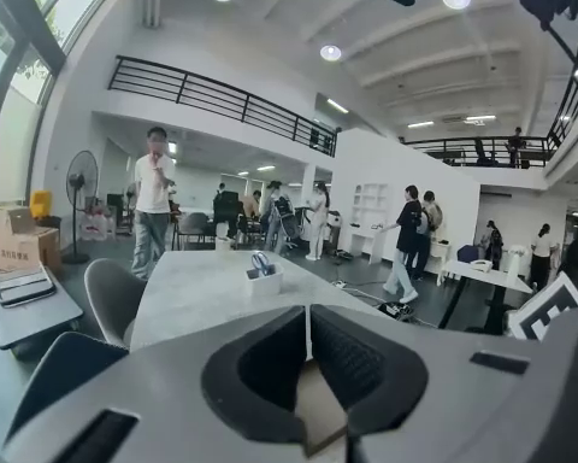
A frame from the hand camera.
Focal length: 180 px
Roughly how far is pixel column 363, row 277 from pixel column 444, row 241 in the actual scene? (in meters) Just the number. 1.67
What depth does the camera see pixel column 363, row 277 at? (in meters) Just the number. 2.82
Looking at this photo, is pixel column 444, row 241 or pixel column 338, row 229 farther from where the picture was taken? pixel column 338, row 229
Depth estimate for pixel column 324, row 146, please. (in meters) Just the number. 5.37
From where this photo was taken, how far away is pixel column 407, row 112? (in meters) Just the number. 5.52
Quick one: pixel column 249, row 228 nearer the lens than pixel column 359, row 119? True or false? true
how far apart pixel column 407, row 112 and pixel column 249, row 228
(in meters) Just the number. 7.49
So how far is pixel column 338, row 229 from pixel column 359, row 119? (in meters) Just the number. 4.60
